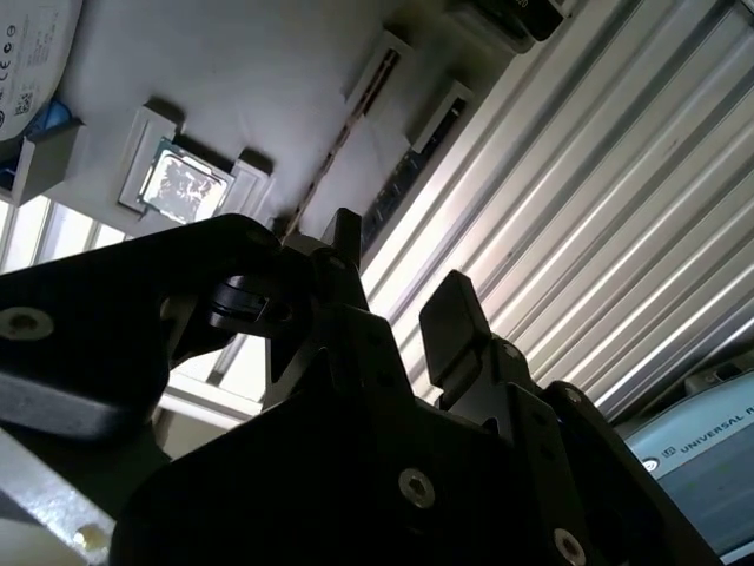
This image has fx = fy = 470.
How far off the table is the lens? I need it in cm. 23.6
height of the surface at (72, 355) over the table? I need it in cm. 18.3
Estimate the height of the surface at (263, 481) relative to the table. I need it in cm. 19.5
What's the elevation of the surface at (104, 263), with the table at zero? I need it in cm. 16.0
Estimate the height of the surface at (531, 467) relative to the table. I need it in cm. 18.9
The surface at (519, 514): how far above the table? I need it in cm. 19.6
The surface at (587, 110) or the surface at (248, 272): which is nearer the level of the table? surface at (587, 110)
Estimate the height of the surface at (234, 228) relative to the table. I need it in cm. 13.6
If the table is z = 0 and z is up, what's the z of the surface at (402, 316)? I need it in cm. 0.0
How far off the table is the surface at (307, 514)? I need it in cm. 19.9
